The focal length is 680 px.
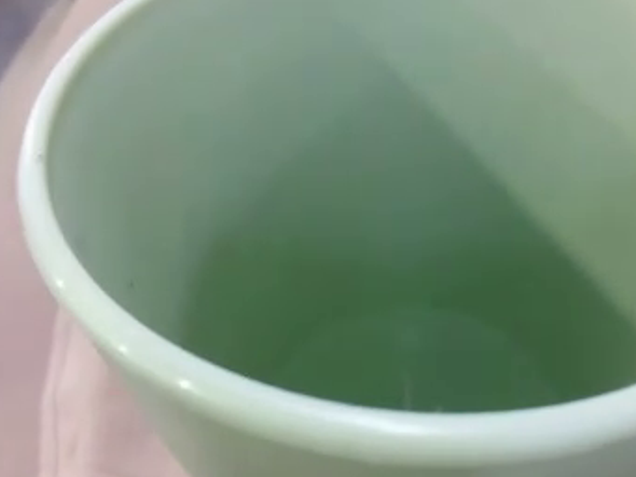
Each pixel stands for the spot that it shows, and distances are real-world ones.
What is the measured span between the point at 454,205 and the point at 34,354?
30.0 cm

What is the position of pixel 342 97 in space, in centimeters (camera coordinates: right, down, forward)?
(0.4, -2.5, 11.9)

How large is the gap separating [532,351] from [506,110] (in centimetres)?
5.4

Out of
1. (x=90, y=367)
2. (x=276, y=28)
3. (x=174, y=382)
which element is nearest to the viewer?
(x=174, y=382)

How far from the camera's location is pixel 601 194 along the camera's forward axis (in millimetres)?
111

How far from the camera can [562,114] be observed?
110 millimetres

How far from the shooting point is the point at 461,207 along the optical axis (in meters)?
0.13

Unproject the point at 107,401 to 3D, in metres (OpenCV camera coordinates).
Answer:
(-0.102, 0.078, 0.309)

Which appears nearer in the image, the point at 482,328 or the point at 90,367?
the point at 482,328

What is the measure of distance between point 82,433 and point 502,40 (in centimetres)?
28.0

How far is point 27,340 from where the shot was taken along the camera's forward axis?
0.36 meters

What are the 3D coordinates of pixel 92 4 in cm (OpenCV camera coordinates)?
(-25.2, -25.8, 69.4)

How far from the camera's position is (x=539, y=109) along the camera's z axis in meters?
0.11

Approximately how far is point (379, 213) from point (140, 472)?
0.21 m

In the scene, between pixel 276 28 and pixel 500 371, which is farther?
pixel 500 371

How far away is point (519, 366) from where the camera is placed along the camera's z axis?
0.465 ft

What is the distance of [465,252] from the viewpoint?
13.8cm

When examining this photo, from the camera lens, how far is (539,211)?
0.12 meters

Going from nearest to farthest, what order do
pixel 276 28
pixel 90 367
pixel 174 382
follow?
pixel 174 382
pixel 276 28
pixel 90 367

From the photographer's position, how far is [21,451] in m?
0.31

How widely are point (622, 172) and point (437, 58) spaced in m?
0.04

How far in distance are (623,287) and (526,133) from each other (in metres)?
0.03

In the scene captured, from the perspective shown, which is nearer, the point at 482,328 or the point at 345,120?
the point at 345,120
